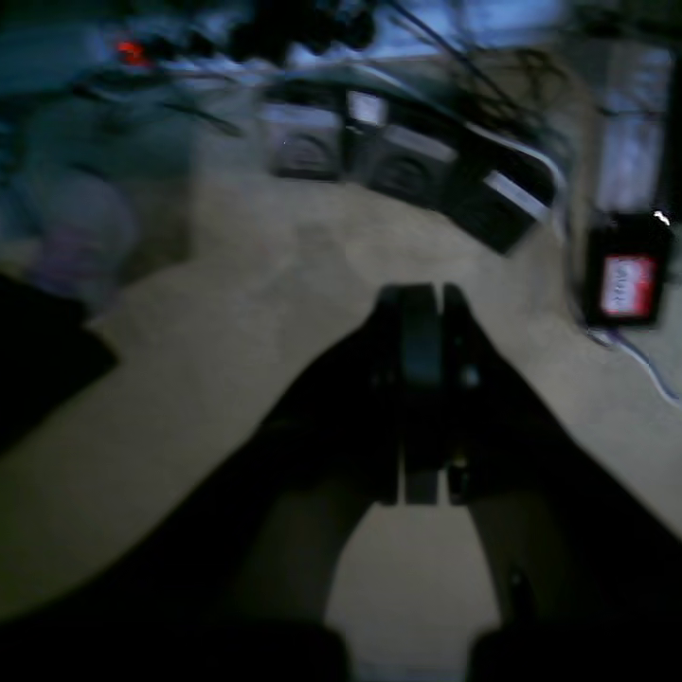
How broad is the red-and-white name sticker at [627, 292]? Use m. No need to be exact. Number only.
0.06
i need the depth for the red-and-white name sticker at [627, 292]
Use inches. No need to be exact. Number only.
25
